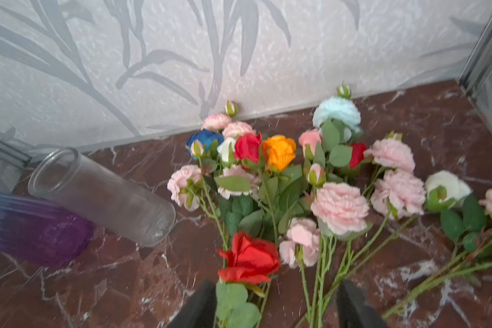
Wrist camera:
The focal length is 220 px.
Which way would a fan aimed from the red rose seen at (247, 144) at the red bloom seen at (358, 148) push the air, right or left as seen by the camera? right
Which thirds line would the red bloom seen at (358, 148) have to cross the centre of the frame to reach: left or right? left
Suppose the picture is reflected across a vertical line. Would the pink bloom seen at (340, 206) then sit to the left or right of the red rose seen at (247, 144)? left
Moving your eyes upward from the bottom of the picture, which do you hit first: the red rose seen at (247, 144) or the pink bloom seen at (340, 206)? the pink bloom
